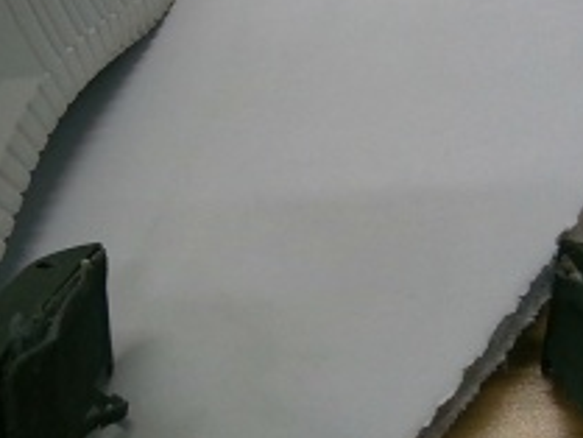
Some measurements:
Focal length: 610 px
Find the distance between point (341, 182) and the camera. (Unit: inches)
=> 4.8 in
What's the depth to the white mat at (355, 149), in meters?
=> 0.127 m
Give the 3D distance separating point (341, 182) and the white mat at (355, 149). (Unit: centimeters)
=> 0.9 cm
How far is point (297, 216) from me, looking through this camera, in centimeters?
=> 12.1 cm
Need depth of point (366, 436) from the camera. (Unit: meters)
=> 0.093 m
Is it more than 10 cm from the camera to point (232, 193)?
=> yes
